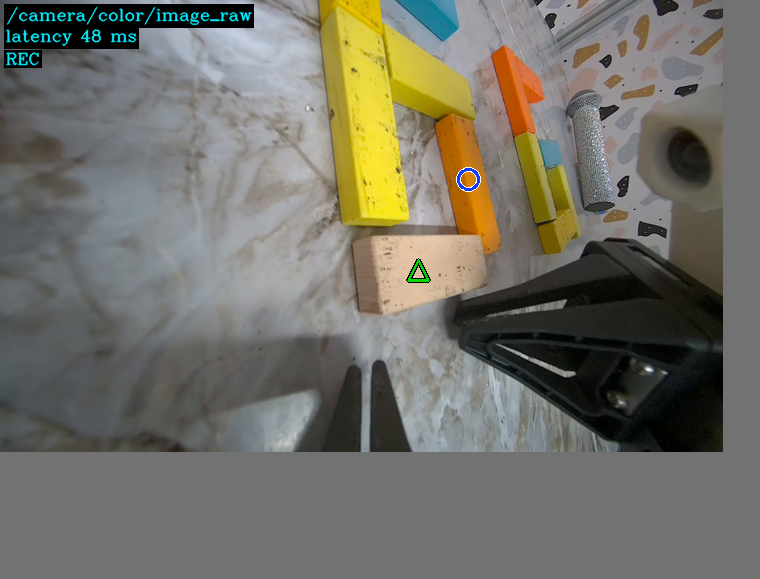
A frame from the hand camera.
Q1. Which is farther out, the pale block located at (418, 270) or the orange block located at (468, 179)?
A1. The orange block

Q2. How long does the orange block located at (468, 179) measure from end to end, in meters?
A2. 0.08 m

